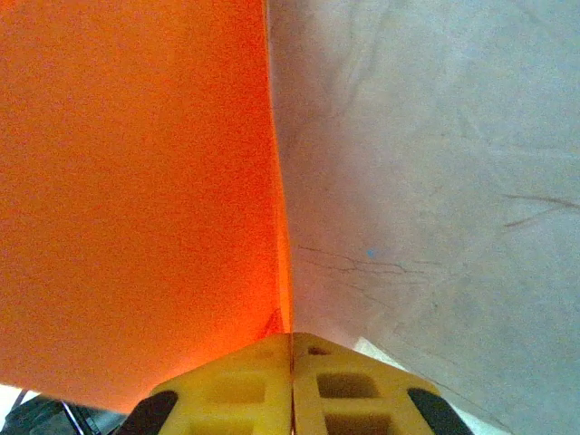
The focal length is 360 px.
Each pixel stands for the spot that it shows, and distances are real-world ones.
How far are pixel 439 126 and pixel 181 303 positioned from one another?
2.98 inches

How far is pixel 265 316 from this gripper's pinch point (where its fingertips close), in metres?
0.016

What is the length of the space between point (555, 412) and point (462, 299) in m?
0.025

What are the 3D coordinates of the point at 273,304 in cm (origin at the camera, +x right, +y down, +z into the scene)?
(-0.4, 2.5, 10.5)

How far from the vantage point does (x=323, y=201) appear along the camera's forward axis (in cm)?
8.2

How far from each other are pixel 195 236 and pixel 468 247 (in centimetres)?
6.3

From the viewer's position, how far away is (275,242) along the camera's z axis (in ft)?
0.322

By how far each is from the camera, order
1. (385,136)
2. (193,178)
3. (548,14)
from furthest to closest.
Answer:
(193,178) → (385,136) → (548,14)

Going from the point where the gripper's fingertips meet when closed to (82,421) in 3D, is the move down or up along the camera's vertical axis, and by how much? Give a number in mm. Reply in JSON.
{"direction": "down", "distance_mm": 186}

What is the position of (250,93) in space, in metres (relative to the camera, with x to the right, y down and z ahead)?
(-0.008, -0.028, 0.080)

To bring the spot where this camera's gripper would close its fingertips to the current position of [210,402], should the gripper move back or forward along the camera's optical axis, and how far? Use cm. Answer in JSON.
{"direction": "back", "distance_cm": 3.0}

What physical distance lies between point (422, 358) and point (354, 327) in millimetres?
19

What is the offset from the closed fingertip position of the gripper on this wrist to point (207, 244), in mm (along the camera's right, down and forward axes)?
(-22, -28, 0)

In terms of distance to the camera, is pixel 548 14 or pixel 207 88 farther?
pixel 207 88

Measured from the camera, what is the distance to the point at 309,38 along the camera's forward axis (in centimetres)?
6.6

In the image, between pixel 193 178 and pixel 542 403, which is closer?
pixel 542 403

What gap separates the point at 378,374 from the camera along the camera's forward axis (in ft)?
0.224

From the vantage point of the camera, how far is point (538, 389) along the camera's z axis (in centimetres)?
6.4

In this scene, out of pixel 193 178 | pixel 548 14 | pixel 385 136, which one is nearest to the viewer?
pixel 548 14

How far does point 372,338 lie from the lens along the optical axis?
9.1cm

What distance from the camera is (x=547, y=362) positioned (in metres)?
0.061

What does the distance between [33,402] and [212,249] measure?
41.8cm

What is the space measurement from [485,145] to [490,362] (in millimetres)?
43

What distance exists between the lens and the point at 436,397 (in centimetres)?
6.1

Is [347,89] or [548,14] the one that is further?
[347,89]

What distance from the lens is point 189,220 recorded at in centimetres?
9.0

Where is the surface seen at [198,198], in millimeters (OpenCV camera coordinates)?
(-22, -5, 88)
